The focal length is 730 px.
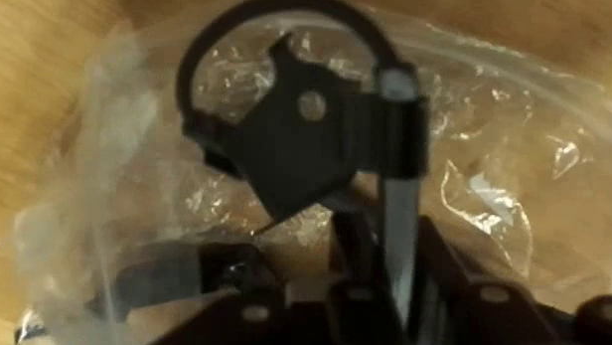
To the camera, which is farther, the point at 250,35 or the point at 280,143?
the point at 250,35

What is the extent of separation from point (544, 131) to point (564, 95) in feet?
0.04

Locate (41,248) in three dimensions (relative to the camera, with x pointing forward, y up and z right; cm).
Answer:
(22.7, -2.4, -8.4)

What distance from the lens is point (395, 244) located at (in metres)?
0.14

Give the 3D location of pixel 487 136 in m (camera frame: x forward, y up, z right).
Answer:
(0.215, 0.010, 0.052)

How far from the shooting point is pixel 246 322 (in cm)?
11.5

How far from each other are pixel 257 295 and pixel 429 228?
0.173ft

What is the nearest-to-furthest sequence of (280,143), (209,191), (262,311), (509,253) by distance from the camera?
1. (262,311)
2. (280,143)
3. (209,191)
4. (509,253)

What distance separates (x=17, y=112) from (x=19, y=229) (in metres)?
0.04

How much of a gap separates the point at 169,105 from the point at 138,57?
1.5 centimetres

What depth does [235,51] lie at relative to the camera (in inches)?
7.35

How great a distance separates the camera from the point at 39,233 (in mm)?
227

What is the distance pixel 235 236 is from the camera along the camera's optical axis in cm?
21.8

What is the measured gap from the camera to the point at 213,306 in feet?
0.39

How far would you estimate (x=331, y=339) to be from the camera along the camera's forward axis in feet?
0.37

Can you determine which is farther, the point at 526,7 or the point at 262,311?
the point at 526,7

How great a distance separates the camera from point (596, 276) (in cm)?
25.3

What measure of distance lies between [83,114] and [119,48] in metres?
0.02

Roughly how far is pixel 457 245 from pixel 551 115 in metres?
0.05

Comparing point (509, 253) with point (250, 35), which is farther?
point (509, 253)

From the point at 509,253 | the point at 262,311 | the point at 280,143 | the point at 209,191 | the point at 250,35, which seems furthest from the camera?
the point at 509,253

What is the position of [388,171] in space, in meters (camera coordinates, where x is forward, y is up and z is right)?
(0.129, 0.000, 0.014)

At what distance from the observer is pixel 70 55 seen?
0.636ft
